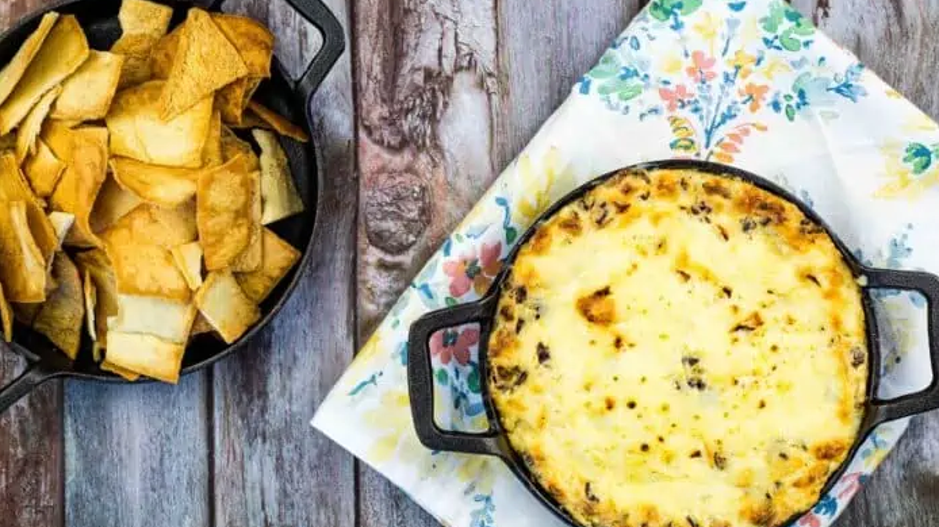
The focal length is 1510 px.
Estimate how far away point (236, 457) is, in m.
0.903
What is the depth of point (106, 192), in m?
0.824
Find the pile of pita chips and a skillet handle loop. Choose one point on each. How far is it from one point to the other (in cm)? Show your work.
Pile of pita chips: at (126, 187), depth ≈ 81.3 cm
Skillet handle loop: at (428, 383), depth ≈ 78.4 cm
Difference in the image plane ≈ 19.5 cm
Depth difference = 81.3 - 78.4 = 2.9 cm
Total distance = sqrt(difference in the image plane^2 + depth difference^2) = sqrt(19.5^2 + 2.9^2) = 19.7 cm
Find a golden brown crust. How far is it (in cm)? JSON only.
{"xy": [678, 358], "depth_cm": 77.8}
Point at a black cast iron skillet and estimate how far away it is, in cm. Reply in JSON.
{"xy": [516, 462], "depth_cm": 79.0}
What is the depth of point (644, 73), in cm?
87.3
